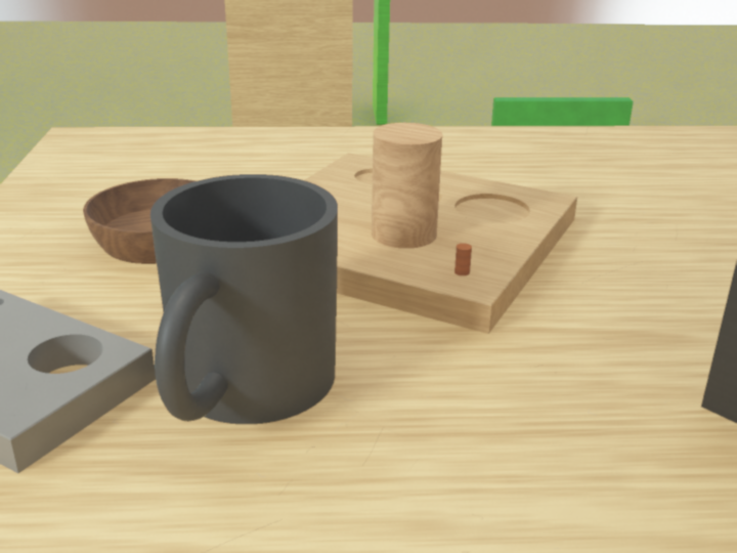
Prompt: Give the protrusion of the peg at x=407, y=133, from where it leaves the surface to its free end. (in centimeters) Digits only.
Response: 5.7

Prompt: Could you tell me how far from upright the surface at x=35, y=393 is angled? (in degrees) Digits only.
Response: 90

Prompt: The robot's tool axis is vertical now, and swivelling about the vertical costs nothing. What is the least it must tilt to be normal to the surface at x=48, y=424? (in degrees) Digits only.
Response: 90

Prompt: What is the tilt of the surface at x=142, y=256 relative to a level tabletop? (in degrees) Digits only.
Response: 64

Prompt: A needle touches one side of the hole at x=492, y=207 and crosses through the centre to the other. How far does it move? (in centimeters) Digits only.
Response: 4.4

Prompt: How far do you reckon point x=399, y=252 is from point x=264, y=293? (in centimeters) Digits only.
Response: 14.4

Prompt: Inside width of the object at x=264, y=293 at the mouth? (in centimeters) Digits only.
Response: 6.4

